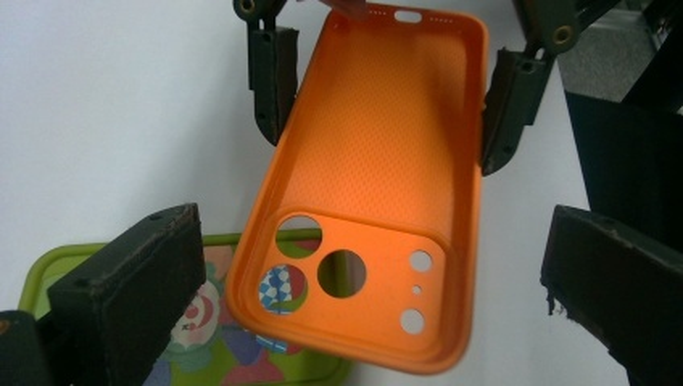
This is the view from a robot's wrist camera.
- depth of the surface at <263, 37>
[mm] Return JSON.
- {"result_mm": 122}
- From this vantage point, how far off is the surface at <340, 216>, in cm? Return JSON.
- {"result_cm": 13.0}
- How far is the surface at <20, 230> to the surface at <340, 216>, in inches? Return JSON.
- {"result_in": 7.2}
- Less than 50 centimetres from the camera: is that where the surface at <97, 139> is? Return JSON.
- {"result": true}
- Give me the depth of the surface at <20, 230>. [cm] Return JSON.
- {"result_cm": 18.7}
